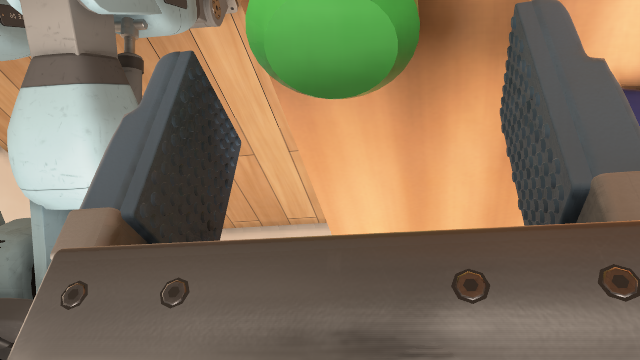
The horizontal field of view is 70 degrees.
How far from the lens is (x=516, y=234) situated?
0.064 meters

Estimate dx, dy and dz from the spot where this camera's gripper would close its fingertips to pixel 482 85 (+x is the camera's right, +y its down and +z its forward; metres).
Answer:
(0.045, -0.005, 0.026)

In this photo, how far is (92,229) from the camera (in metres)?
0.089

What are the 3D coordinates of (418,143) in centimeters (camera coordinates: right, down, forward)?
(3.8, -1.4, 18.0)

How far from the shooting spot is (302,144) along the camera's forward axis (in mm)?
185

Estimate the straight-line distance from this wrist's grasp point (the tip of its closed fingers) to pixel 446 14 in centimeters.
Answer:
3.5

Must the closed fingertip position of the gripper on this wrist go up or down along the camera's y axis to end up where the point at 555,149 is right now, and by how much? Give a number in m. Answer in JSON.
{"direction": "down", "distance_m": 0.021}

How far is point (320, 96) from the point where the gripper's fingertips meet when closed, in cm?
1.7

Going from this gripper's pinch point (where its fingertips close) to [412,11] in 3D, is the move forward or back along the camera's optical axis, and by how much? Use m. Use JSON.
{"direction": "back", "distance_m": 0.029}

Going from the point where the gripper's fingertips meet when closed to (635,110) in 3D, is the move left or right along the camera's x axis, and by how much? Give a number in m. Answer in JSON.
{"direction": "right", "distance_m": 0.088}

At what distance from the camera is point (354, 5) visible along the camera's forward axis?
0.310 ft

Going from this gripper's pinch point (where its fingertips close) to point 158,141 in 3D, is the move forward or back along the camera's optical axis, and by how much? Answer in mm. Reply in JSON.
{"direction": "back", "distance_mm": 25}

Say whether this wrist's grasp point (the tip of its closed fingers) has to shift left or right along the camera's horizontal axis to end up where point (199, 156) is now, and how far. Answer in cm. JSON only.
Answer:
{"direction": "left", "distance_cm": 4.1}

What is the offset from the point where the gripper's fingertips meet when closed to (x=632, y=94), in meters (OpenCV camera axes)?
(0.090, -0.001, 0.018)

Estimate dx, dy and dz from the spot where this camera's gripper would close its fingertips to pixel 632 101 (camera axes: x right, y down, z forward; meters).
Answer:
(0.088, 0.002, 0.016)

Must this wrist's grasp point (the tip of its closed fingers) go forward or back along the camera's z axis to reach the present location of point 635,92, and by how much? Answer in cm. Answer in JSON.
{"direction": "forward", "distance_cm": 1.9}

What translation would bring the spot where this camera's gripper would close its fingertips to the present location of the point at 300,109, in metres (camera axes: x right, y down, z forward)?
(-0.017, 0.001, 0.041)
